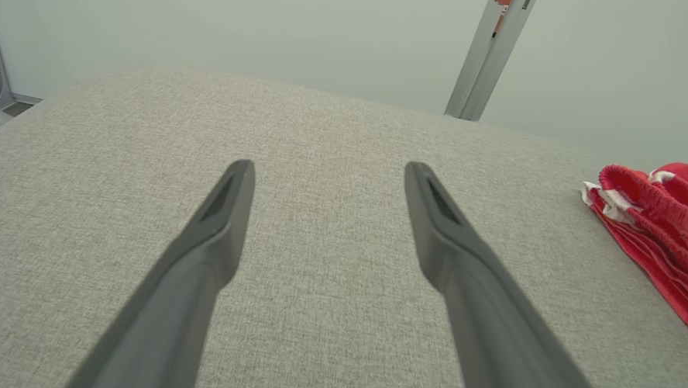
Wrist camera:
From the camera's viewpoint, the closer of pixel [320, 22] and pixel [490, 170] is pixel [490, 170].
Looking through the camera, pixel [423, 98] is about 75.1 centimetres away.
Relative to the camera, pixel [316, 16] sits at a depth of 66.0 centimetres.
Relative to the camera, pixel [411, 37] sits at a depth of 67.8 centimetres.
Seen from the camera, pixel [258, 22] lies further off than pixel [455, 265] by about 59.1 centimetres.
